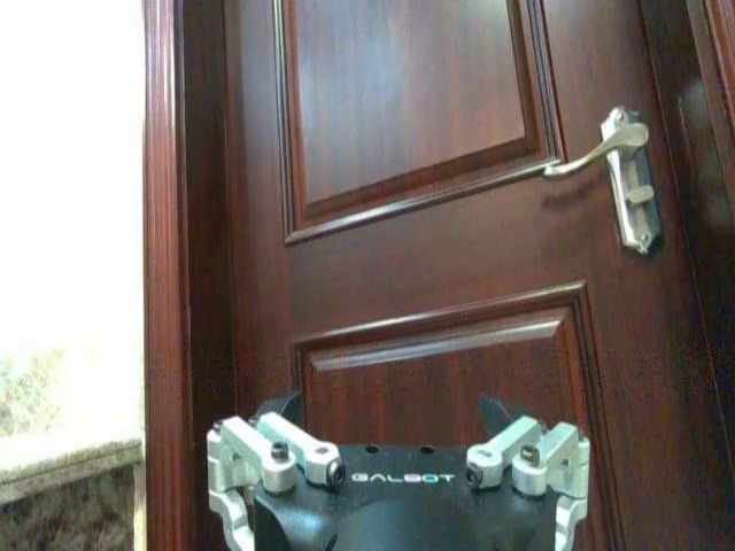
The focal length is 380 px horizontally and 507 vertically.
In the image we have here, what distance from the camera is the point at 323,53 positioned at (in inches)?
27.14

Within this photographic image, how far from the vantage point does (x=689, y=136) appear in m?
0.442

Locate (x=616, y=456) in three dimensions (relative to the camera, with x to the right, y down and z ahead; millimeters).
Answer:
(310, 167, 474)

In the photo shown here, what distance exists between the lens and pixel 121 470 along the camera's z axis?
22.32 inches

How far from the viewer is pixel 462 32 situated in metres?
0.599

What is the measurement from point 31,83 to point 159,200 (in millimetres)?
273

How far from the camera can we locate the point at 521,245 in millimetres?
537

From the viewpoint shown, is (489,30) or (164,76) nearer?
(489,30)

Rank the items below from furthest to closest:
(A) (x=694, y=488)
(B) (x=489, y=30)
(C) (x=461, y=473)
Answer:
(B) (x=489, y=30), (A) (x=694, y=488), (C) (x=461, y=473)

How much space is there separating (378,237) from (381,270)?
0.138 ft

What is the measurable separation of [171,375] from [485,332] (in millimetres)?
490

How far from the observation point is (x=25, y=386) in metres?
0.599

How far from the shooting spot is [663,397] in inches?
18.18

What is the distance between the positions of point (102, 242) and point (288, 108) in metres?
0.380

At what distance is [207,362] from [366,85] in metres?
0.448

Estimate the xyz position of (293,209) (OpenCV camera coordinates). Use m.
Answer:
(-0.143, -0.097, 0.677)

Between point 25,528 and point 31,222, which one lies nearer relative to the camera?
point 25,528

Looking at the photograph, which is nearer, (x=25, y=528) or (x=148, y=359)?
(x=25, y=528)

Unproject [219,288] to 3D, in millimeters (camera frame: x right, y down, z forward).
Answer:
(-277, 10, 680)

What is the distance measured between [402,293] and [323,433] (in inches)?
8.55

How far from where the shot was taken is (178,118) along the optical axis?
0.650 m

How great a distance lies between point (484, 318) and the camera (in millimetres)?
547

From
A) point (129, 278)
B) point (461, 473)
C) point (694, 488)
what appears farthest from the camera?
point (129, 278)
